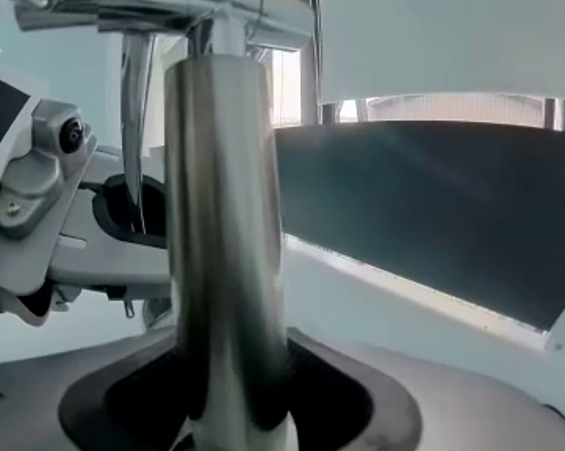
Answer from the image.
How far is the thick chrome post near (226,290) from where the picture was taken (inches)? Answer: Approx. 2.5 inches
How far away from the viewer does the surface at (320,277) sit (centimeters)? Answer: Approx. 42.3 centimeters
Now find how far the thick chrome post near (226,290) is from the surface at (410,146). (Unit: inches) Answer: Approx. 13.8 inches
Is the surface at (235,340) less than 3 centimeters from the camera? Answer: No
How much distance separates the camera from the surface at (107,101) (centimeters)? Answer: Approx. 128.7 centimeters
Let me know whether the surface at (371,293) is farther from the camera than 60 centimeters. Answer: No
